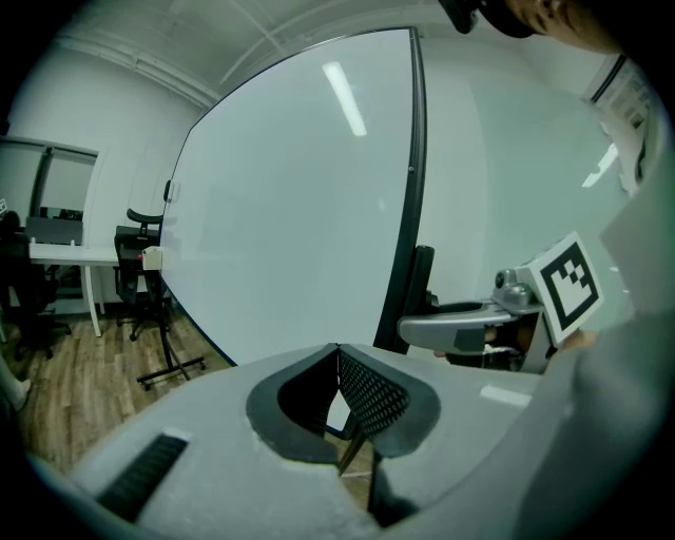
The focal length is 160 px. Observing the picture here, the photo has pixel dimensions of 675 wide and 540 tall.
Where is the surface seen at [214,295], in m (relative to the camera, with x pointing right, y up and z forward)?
(-0.362, -0.083, 0.396)

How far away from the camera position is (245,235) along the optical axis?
0.342 m

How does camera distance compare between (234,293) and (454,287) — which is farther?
(454,287)

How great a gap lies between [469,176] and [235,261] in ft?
3.529

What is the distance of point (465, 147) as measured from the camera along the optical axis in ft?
2.008

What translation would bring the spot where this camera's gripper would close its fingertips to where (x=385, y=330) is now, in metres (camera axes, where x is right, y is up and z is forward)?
(0.046, -0.018, 0.060)

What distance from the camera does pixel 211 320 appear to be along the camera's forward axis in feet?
1.341

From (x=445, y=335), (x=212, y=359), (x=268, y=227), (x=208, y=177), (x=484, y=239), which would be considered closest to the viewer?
(x=445, y=335)

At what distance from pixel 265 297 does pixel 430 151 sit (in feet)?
3.419

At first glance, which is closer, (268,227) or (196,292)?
(268,227)

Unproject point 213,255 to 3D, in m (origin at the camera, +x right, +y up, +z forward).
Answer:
(-0.360, 0.035, 0.392)

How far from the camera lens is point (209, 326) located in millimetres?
418

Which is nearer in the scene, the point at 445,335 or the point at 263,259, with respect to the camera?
the point at 445,335

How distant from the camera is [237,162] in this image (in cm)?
36.9

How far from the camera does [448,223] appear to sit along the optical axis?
0.679 meters

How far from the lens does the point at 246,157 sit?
0.360 m

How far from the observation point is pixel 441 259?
69.7 centimetres

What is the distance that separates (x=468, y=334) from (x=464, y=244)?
747mm

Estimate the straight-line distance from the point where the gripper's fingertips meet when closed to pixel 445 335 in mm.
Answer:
96

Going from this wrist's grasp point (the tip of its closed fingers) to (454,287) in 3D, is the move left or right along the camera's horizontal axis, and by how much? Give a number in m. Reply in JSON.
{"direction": "right", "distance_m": 0.552}

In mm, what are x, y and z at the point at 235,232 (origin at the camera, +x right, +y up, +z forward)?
(-256, 88, 354)

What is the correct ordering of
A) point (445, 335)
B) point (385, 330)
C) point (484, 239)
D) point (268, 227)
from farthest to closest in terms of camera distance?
point (484, 239), point (268, 227), point (385, 330), point (445, 335)

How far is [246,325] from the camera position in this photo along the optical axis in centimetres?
35.5

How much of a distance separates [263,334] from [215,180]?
494 millimetres

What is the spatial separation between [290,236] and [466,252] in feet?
2.589

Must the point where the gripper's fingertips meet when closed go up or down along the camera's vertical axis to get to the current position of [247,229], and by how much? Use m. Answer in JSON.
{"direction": "up", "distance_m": 0.144}
